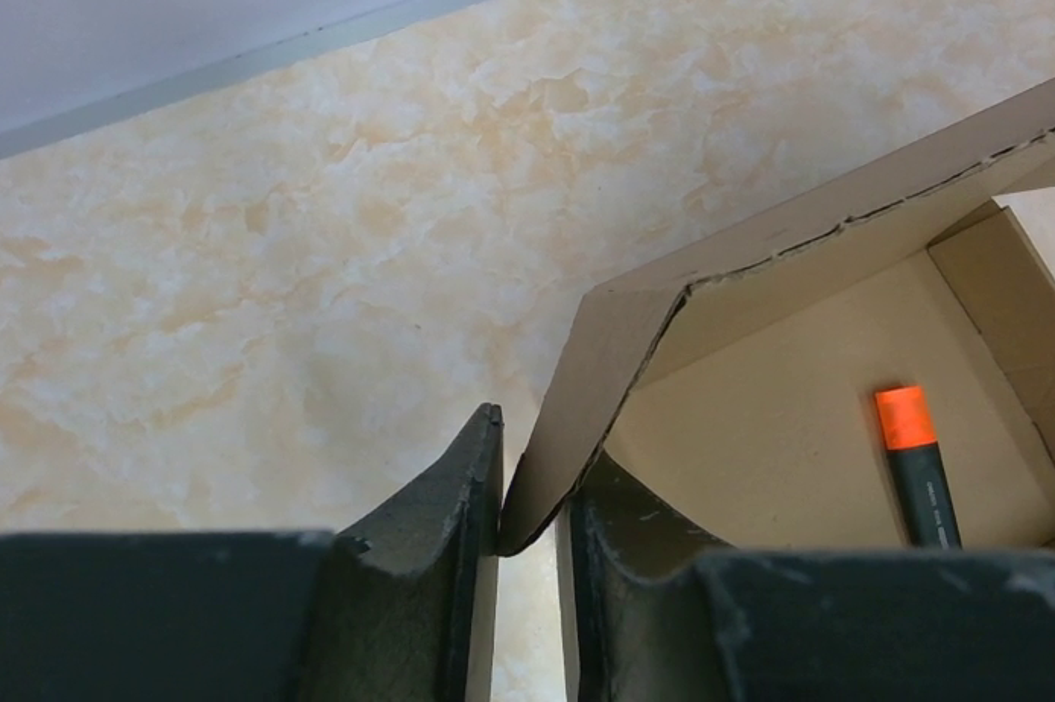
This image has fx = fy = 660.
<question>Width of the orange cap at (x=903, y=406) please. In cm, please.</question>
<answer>2.5 centimetres</answer>
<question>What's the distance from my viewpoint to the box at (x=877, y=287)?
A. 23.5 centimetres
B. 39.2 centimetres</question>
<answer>B.</answer>
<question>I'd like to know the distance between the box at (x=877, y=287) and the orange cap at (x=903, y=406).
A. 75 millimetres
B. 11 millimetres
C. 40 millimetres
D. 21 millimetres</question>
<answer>A.</answer>
